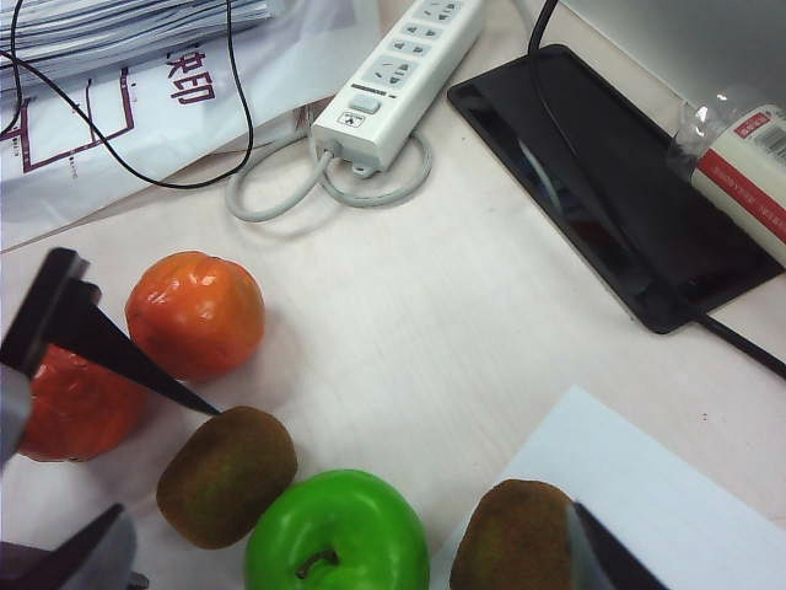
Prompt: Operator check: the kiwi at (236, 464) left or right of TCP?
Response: left

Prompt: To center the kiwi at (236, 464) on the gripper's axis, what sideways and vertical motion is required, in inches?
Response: left 2.9 / down 5.3

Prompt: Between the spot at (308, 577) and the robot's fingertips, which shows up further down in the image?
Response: the spot at (308, 577)

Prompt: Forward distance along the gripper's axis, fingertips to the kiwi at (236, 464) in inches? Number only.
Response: 5.0

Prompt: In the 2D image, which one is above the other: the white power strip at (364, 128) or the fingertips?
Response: the white power strip at (364, 128)

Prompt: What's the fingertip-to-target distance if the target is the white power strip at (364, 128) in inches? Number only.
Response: 13.4

